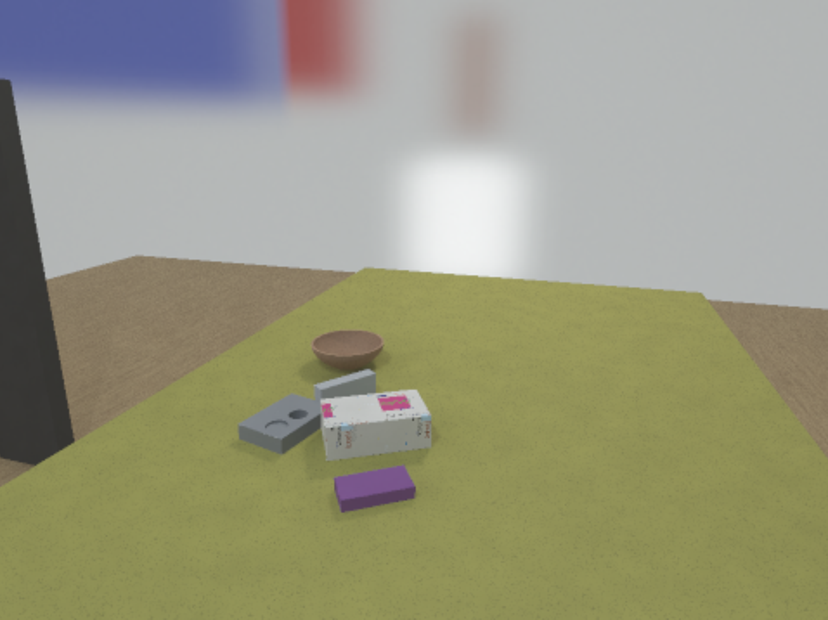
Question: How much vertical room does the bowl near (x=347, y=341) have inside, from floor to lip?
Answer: 0.038 m

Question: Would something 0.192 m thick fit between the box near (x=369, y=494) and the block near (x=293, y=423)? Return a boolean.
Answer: false

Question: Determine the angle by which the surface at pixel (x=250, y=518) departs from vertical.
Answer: 90°

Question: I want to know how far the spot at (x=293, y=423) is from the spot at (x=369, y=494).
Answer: 0.198 m

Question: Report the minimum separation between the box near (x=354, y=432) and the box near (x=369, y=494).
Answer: 0.058 m

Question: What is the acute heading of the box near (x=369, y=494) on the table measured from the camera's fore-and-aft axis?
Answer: 72°

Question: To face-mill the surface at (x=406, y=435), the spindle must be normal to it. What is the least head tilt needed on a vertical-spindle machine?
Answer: 90°

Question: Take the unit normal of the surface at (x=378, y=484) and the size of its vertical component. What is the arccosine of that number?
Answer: 1°

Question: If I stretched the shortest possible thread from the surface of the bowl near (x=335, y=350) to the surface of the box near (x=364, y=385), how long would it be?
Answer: 0.055 m

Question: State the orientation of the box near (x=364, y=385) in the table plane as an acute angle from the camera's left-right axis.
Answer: 38°

